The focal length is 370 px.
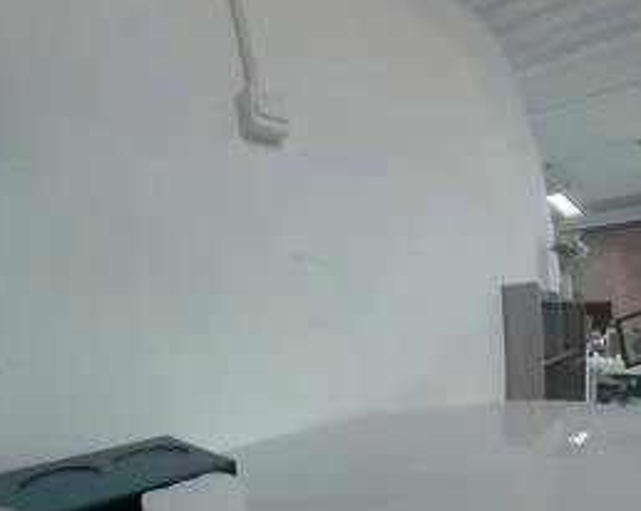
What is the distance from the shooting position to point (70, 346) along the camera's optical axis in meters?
0.404

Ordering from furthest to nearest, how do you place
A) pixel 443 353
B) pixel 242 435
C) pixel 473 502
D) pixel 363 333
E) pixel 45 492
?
pixel 443 353 → pixel 363 333 → pixel 242 435 → pixel 473 502 → pixel 45 492

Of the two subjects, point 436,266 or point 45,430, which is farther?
point 436,266

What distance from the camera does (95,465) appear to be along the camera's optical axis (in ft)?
0.916

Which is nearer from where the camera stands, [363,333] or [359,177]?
[363,333]

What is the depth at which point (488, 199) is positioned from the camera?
1.420 m

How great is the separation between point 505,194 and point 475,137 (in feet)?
0.860

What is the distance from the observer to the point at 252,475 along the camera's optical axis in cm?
42.1

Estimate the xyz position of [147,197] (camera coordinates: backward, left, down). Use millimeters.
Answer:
(-537, 249, -99)

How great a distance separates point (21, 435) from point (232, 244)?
43.5cm

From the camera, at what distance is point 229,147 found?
666 millimetres

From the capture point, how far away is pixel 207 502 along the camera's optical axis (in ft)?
0.650

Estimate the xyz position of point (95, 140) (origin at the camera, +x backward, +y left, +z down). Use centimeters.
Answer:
(-50.2, 31.2, -19.0)

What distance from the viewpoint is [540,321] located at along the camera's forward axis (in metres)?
1.268

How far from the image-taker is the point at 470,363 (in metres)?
1.123

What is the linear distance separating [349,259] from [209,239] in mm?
318

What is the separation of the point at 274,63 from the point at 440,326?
0.739 m

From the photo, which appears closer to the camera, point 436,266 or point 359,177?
point 359,177

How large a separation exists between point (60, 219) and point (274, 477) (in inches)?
17.79

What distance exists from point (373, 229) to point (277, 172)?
10.75 inches

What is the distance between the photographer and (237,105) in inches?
27.54

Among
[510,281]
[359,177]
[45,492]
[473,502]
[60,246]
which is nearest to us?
[45,492]

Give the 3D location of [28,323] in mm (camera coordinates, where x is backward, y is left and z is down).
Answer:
(-374, 361, 66)
